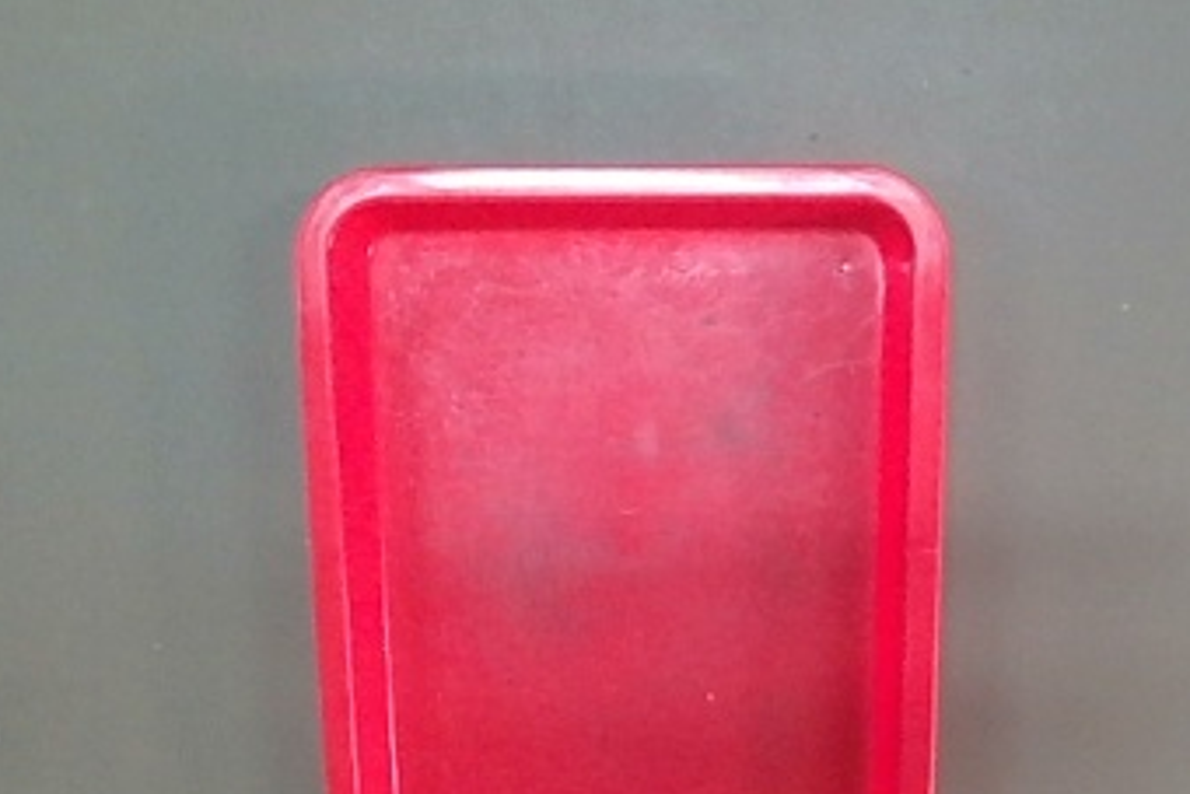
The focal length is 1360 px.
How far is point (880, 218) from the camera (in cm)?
55.3
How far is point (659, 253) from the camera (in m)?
0.572
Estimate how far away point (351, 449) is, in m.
0.576
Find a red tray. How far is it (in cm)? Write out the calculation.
Location: (628, 403)
Edge pixels: (316, 552), (939, 552)
Size in pixels = 939 - 316 = 623 px
True size ≈ 26.3 cm
Depth = focal length * true size / size in pixels = 1360 * 26.3 / 623 = 57.4 cm
